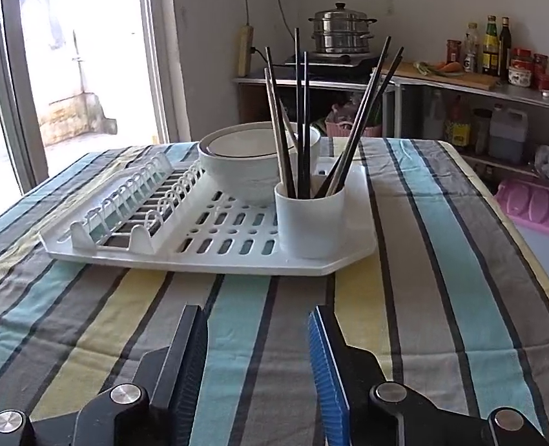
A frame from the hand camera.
proximity winner the surface at column 544, row 264 vs the surface at column 211, row 301	the surface at column 211, row 301
front-most of the surface at column 1, row 251, the surface at column 511, row 253	the surface at column 511, row 253
sensor-to-surface at column 188, row 290 distance	0.360 m
straight-line distance the surface at column 211, row 301 to the surface at column 511, row 253	0.315 m
the surface at column 71, row 252 to the surface at column 1, row 251 straight line	0.138 m
estimated depth of the surface at column 71, row 252	0.407 m
the surface at column 203, row 30 depth from viewpoint	1.498 m
